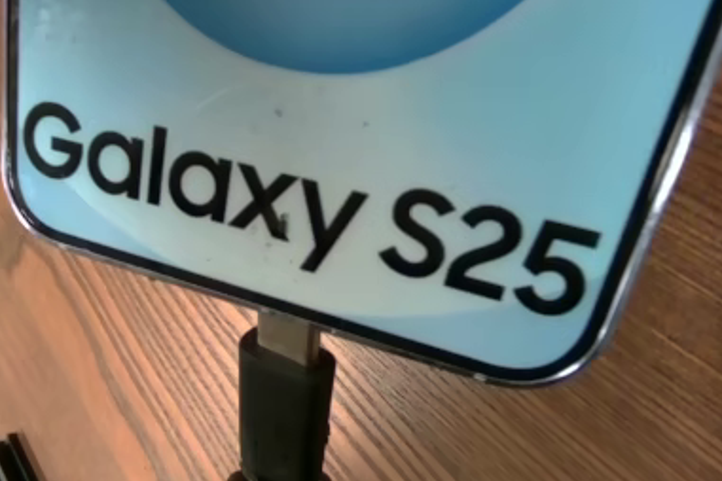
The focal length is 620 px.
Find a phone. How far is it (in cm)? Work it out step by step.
Location: (349, 125)
Edge pixels: (4, 160), (683, 160)
Apparent size = 683 - 4 = 679 px
True size ~ 7.1 cm
Distance from the camera = focal length * true size / apparent size = 620 * 7.1 / 679 = 6.5 cm
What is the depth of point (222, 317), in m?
0.268
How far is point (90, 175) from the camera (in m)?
0.071
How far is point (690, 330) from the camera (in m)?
0.149
